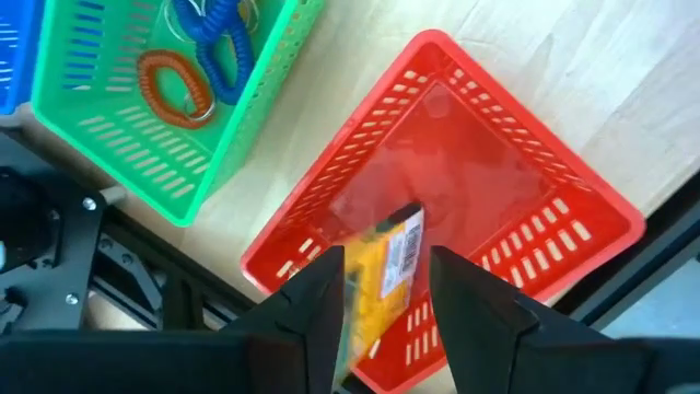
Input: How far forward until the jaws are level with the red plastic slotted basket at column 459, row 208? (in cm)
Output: Something like 9.5 centimeters.
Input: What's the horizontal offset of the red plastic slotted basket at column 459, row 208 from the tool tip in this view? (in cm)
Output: Probably 5.1 centimeters right.
